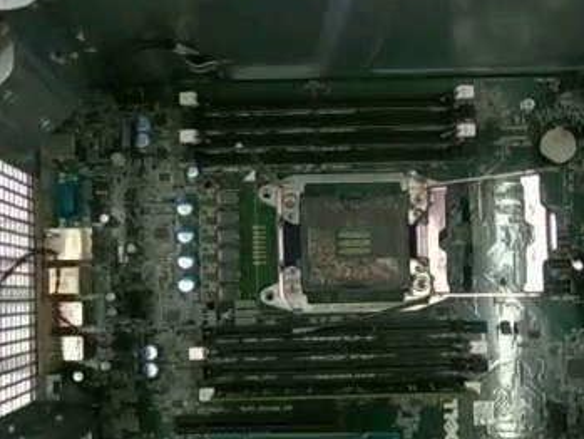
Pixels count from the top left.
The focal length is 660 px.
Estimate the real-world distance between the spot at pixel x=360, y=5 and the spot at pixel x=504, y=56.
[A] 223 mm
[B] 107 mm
[B] 107 mm
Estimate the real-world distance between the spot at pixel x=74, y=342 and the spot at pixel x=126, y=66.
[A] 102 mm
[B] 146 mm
[B] 146 mm
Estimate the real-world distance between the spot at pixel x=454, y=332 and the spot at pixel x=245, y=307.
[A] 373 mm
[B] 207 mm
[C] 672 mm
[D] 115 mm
[D] 115 mm
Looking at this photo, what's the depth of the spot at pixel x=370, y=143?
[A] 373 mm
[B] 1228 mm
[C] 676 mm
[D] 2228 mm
[A] 373 mm
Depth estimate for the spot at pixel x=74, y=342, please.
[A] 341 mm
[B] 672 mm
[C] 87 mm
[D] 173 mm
[A] 341 mm
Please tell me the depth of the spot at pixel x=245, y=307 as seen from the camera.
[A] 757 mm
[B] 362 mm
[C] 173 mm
[B] 362 mm
